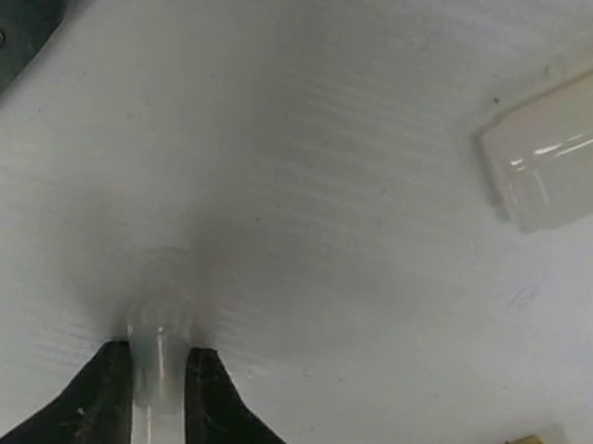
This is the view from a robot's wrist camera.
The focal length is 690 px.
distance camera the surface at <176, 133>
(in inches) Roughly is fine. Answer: In camera coordinates, the surface at <176, 133> has a depth of 5in.
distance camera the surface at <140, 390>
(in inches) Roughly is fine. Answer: In camera coordinates, the surface at <140, 390> has a depth of 6in.
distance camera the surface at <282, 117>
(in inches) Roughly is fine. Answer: In camera coordinates, the surface at <282, 117> has a depth of 5in.
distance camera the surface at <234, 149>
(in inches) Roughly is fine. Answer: In camera coordinates, the surface at <234, 149> has a depth of 5in.
